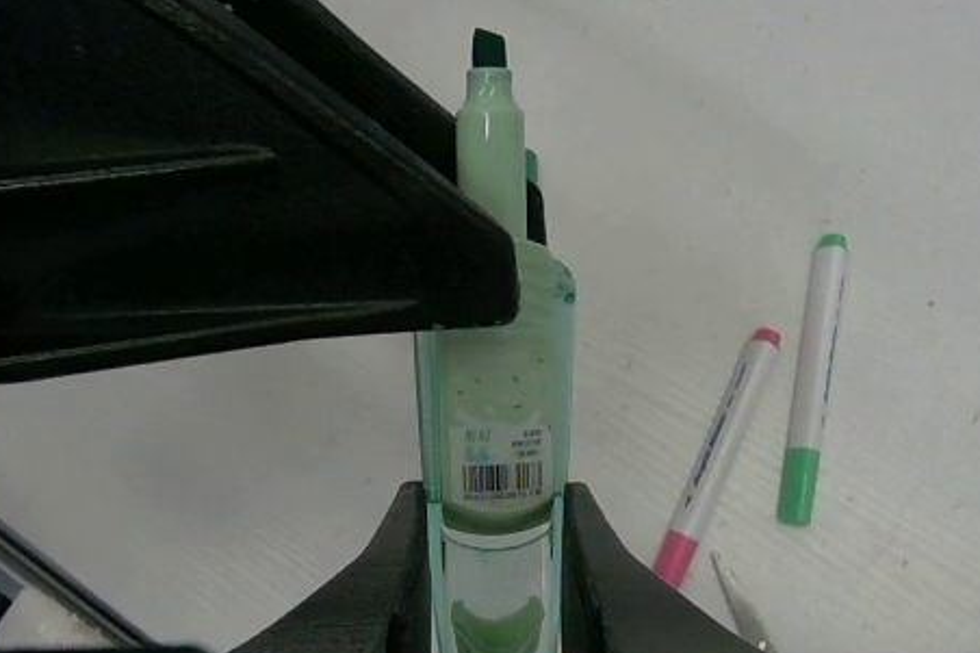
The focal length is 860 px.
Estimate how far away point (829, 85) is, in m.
0.379
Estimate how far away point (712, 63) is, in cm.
38.7
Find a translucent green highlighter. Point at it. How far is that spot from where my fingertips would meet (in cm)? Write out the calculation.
Where the fingertips would meet: pixel (501, 489), depth ≈ 14.9 cm
Translucent green highlighter: pixel (495, 385), depth ≈ 13.7 cm
Forward = object depth - fingertip depth = 13.7 - 14.9 = -1.2 cm
Right of the fingertips ≈ -0.1 cm
Down from the fingertips ≈ -1.8 cm
Straight-line distance = √(forward² + right² + down²) = √((-1.2)² + (-0.1)² + (-1.8)²) = 2.2 cm
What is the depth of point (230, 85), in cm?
10.3
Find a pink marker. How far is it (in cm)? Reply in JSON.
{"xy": [701, 493], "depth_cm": 34.6}
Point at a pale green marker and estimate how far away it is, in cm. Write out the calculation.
Pixel: (831, 254)
Edges: (793, 524), (832, 234)
Apparent span = √((832 - 793)² + (524 - 234)²) = 293 px
Real span ≈ 12.3 cm
Depth = focal length × real span / apparent span = 860 × 12.3 / 293 = 36.1 cm
